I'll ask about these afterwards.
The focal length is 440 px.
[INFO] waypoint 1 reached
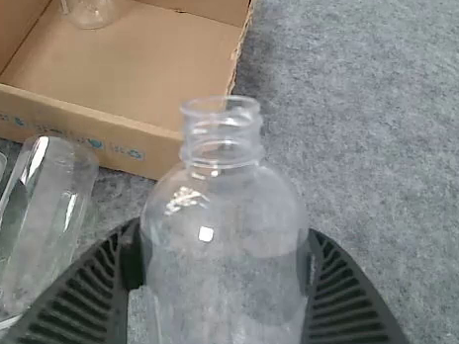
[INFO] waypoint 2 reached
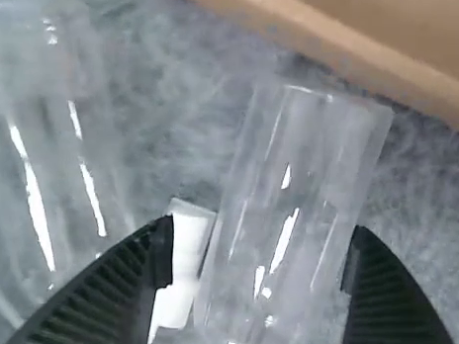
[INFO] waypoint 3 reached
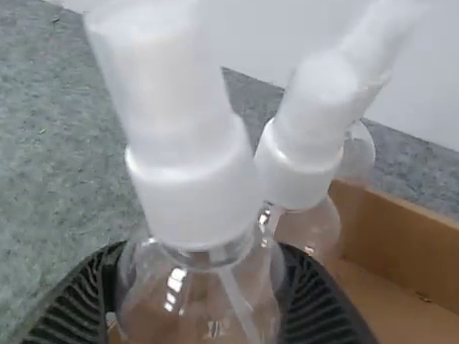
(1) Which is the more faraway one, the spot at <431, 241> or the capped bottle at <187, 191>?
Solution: The spot at <431, 241>.
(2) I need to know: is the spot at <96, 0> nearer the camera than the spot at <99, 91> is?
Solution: Nope.
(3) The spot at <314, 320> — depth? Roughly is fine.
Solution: Roughly 9cm.
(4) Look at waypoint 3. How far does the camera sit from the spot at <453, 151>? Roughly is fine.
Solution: Roughly 35cm.
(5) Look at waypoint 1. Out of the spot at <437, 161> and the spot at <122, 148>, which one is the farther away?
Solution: The spot at <437, 161>.
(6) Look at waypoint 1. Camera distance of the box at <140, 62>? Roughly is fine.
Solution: Roughly 33cm.
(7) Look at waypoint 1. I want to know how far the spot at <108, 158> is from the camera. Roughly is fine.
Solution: Roughly 27cm.
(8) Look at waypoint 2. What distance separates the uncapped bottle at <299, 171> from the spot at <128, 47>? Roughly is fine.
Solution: Roughly 8cm.
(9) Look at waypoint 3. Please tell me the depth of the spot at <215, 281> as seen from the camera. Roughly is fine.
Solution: Roughly 10cm.
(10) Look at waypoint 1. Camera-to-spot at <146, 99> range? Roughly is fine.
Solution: Roughly 31cm.
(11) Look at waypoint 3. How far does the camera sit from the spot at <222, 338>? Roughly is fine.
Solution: Roughly 10cm.
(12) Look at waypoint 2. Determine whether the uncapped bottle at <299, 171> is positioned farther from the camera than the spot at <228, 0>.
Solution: Yep.
